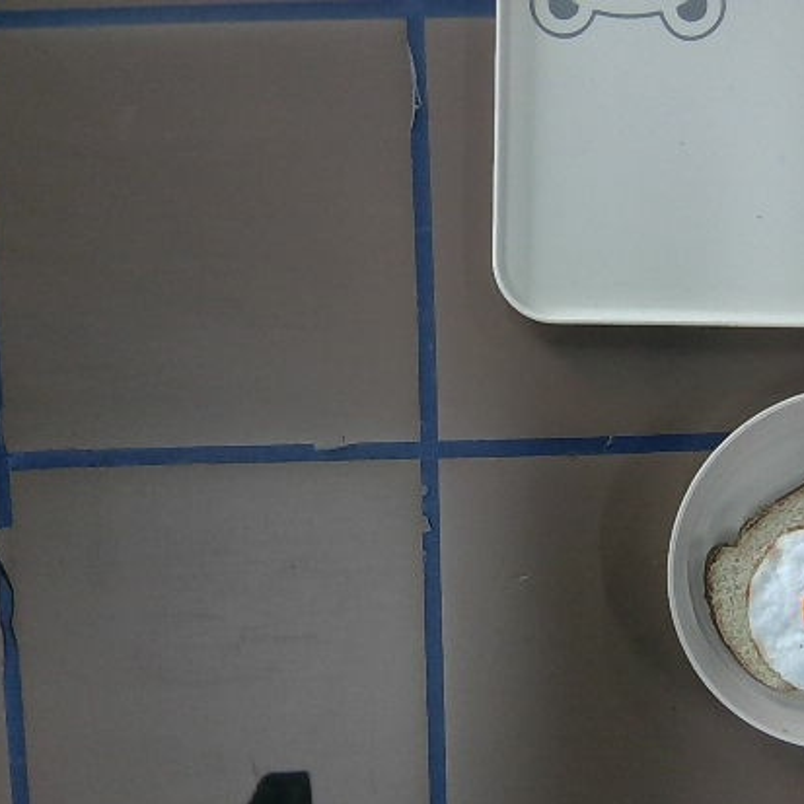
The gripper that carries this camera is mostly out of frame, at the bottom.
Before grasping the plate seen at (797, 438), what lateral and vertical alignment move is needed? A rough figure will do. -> Right by 141 mm, up by 37 mm
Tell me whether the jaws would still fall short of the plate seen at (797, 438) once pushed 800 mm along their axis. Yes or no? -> No
